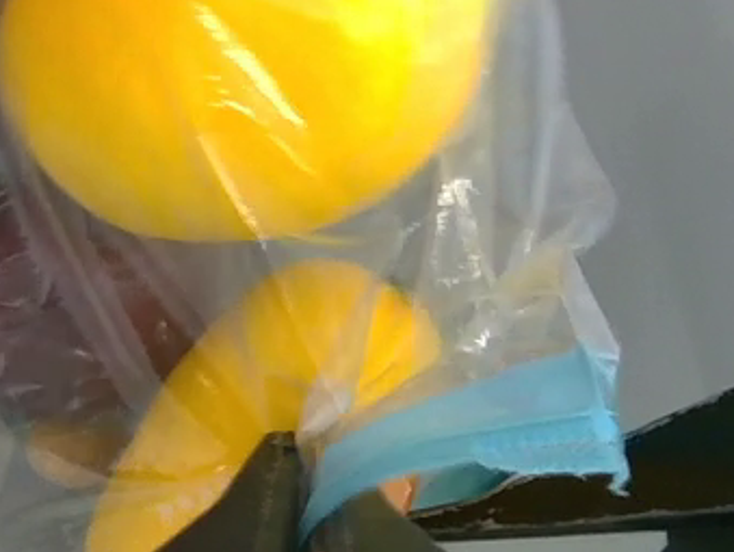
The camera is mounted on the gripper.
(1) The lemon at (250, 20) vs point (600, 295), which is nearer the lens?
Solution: the lemon at (250, 20)
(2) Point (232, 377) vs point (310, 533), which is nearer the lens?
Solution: point (310, 533)
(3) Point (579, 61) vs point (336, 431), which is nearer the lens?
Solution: point (336, 431)
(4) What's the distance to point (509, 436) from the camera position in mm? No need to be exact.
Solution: 129 mm
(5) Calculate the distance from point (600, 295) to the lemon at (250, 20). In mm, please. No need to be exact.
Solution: 234 mm
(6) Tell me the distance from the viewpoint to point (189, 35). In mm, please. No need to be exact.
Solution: 127 mm
